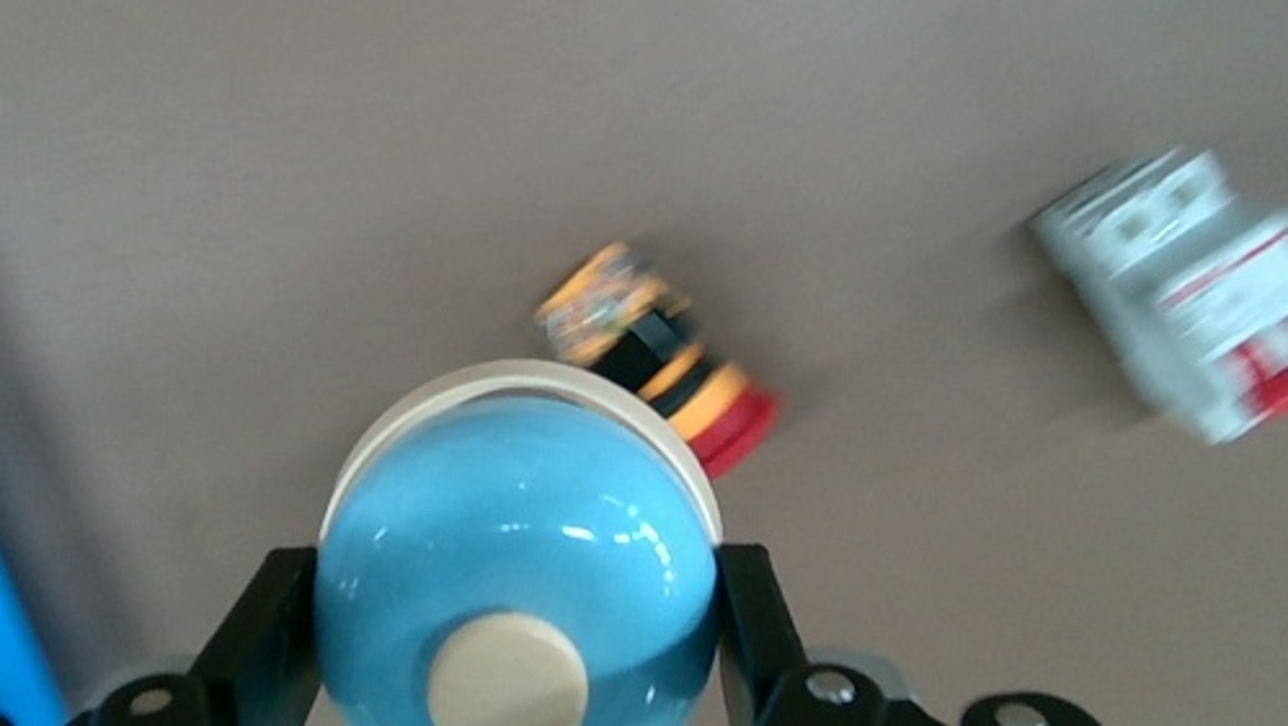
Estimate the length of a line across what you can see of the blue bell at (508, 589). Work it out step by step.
Real span ≈ 5.5 cm
Edge pixels: (315, 581), (714, 599)
Span in pixels = √((714 − 315)² + (599 − 581)²) = 399 px
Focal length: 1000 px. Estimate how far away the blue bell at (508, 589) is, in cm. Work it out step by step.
Distance = focal length × real span / span in pixels = 1000 × 5.5 / 399 = 13.8 cm
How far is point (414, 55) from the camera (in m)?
0.33
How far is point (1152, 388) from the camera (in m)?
0.32
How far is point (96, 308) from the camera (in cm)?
34.7
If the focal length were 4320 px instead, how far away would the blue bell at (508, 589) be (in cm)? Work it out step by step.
Distance = focal length × real span / span in pixels = 4320 × 5.5 / 399 = 59.5 cm
